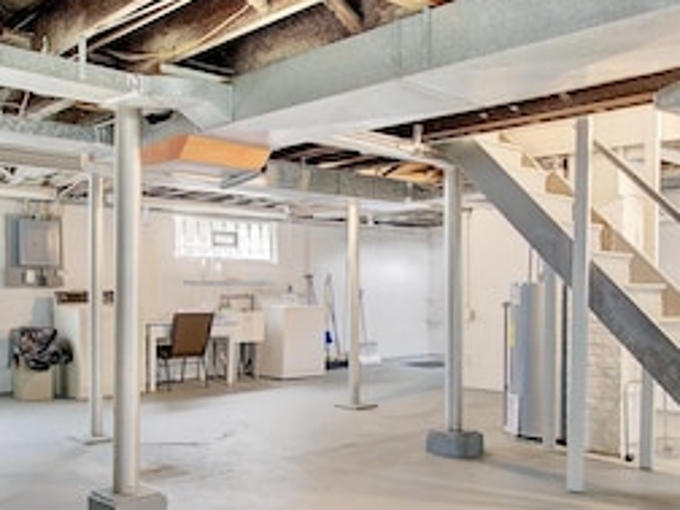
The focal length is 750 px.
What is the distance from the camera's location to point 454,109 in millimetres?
3182

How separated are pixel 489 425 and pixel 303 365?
3363mm

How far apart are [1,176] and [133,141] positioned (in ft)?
14.7

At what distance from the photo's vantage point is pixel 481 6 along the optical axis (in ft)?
8.17

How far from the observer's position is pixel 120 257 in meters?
3.46

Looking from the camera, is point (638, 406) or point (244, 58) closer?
point (244, 58)

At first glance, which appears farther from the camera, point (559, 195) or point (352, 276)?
point (352, 276)

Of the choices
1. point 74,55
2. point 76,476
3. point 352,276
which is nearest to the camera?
point 74,55

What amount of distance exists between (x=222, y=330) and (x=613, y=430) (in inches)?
193

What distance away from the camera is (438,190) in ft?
23.8

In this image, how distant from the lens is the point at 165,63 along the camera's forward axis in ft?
11.5

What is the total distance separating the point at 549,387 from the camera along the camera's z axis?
5.53m

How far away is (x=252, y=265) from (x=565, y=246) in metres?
6.48

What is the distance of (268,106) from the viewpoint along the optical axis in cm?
338

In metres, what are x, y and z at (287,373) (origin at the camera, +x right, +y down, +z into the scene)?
(-0.64, 1.47, 9.03)

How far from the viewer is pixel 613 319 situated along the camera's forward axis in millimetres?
4125

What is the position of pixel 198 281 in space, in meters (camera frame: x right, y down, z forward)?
(-1.85, 0.38, 9.77)

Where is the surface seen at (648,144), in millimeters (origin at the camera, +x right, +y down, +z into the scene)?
(2083, -729, 5117)

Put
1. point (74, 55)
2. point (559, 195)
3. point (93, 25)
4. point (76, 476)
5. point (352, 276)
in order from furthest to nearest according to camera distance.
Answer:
point (352, 276) → point (559, 195) → point (76, 476) → point (74, 55) → point (93, 25)

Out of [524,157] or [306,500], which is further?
[524,157]

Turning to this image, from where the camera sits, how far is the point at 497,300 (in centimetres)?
839

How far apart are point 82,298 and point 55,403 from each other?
1.23 m

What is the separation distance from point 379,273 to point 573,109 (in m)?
7.62
